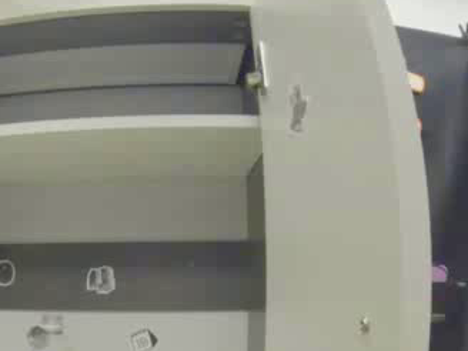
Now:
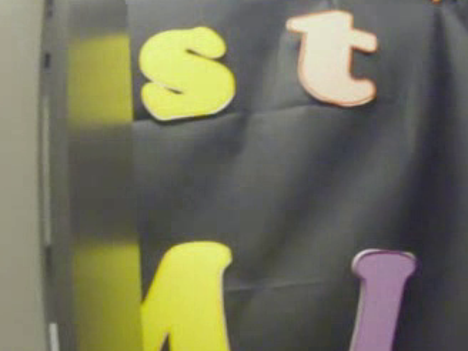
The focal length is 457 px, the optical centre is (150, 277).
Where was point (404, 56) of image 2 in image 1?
[444, 96]
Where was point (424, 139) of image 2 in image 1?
[458, 171]
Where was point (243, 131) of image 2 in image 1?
hidden
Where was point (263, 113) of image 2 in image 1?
hidden
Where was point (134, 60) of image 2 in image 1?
hidden
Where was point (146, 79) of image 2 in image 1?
hidden
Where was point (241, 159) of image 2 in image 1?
hidden
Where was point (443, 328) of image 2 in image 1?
[467, 330]
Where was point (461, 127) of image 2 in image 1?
out of view
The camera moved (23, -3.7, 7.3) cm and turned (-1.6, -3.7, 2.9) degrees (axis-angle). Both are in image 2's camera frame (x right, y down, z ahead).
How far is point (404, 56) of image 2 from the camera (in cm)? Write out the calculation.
Same point in image 1: (444, 96)
Lens distortion: too large to triangulate
Depth: about 76.0 cm
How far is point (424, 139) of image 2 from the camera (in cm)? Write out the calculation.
Same point in image 1: (458, 171)
Lens distortion: too large to triangulate
Depth: about 75.5 cm
